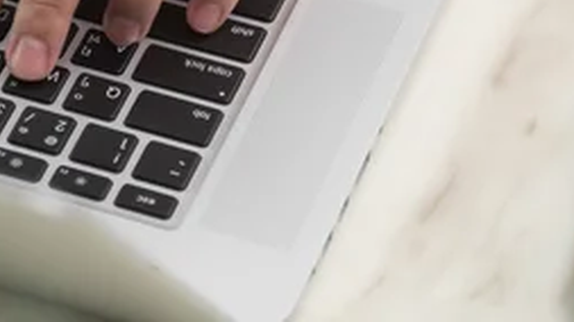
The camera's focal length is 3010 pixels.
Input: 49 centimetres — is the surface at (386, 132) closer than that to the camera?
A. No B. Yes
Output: A
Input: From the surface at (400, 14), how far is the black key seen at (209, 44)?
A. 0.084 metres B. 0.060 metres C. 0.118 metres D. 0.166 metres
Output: B
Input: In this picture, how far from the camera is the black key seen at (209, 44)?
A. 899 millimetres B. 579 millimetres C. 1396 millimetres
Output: A
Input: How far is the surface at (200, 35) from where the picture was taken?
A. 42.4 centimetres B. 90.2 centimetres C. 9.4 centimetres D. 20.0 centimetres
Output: B
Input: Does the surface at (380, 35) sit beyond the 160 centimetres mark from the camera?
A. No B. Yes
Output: A
